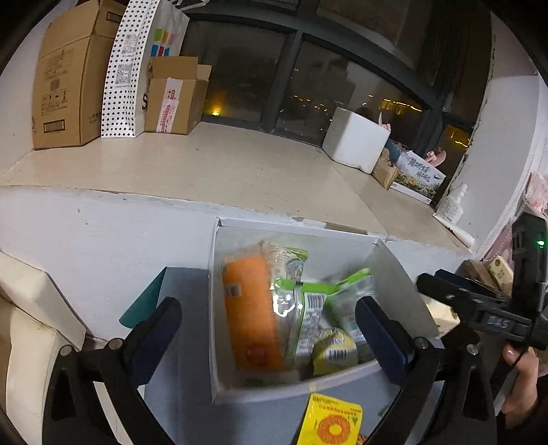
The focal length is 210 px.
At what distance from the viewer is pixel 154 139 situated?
1.336ft

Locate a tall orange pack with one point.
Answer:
(252,315)

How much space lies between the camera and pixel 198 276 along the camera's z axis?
0.323m

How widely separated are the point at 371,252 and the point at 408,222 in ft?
0.606

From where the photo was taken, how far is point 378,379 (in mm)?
247

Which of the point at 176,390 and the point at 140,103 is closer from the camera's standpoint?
the point at 176,390

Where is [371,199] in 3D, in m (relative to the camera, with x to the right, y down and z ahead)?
(0.243, -0.090, 0.462)

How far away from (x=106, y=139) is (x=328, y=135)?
70.3 centimetres

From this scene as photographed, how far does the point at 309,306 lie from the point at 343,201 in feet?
0.824

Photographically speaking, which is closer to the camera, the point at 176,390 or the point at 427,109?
the point at 176,390

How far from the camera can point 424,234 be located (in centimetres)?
42.5

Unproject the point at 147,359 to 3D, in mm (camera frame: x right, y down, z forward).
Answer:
(-50, 50, 65)

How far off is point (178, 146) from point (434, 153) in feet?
2.982

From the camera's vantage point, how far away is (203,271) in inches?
13.08

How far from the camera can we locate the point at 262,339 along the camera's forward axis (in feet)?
0.701

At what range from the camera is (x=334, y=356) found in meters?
0.202

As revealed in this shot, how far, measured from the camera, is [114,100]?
31.6cm

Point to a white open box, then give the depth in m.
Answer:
[397, 274], 0.297 m

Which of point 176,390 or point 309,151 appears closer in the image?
point 176,390
